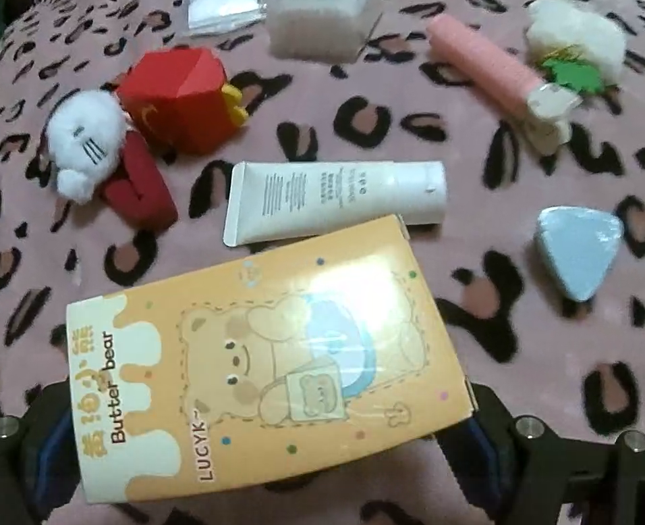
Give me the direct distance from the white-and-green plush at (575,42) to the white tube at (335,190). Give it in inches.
6.9 inches

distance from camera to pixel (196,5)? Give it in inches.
10.7 inches

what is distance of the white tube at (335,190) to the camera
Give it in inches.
7.0 inches

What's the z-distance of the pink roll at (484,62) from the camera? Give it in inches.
7.7 inches

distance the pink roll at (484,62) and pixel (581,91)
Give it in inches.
2.5 inches

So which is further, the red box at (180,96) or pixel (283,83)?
Pixel (283,83)

